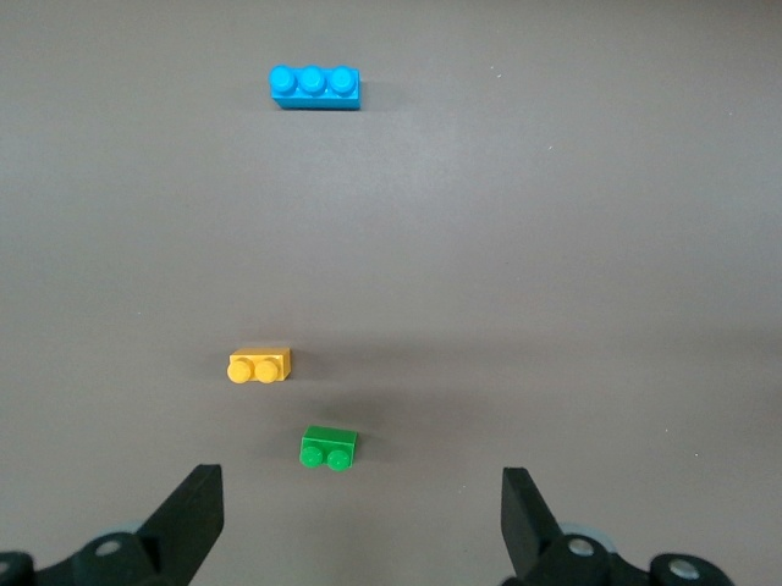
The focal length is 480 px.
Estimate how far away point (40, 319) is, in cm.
57.8
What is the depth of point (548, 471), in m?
0.606
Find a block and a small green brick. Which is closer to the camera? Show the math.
Block: at (308, 88), depth ≈ 49.2 cm
Small green brick: at (324, 444), depth ≈ 55.4 cm
Comparison: 49.2 < 55.4
Closer to the camera: block
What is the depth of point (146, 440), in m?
0.599
